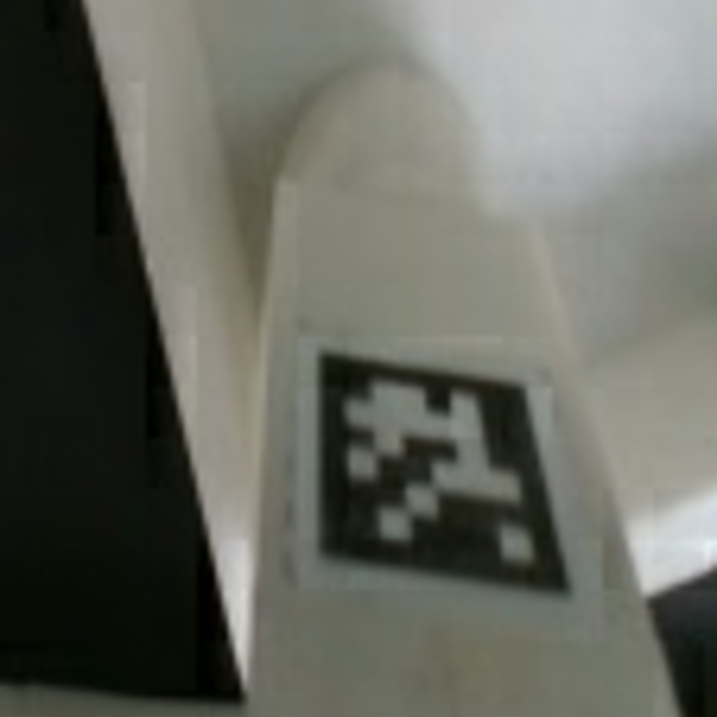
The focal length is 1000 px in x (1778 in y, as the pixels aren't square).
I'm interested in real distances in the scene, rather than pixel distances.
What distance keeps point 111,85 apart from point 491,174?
0.057m

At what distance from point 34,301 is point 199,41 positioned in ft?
0.115

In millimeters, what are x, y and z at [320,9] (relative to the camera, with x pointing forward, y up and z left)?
(141, 28, 5)

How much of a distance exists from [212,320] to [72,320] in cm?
3.2

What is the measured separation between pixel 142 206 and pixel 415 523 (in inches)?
1.98

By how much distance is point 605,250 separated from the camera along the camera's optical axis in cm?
15.1

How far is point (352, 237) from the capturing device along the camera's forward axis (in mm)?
115

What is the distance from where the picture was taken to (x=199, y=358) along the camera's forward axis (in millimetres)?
127

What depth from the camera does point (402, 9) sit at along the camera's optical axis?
14.1cm

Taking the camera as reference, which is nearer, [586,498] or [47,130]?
[586,498]

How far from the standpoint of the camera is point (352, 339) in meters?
0.101

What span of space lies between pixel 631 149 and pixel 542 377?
54mm

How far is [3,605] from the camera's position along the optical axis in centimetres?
16.2

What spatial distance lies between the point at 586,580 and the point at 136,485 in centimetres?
9.3

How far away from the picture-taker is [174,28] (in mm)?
137

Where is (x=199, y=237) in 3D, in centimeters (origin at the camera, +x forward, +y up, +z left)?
(13.0, 0.9, 2.1)

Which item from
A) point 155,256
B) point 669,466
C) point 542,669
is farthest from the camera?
point 669,466

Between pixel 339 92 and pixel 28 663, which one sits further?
pixel 28 663

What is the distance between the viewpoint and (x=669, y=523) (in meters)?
0.137

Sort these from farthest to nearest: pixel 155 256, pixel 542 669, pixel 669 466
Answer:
pixel 669 466 → pixel 155 256 → pixel 542 669

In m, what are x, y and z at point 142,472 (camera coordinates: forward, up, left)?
(0.158, -0.010, 0.034)

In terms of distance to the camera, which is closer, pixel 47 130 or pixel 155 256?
pixel 155 256

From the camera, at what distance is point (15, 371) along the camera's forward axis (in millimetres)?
153
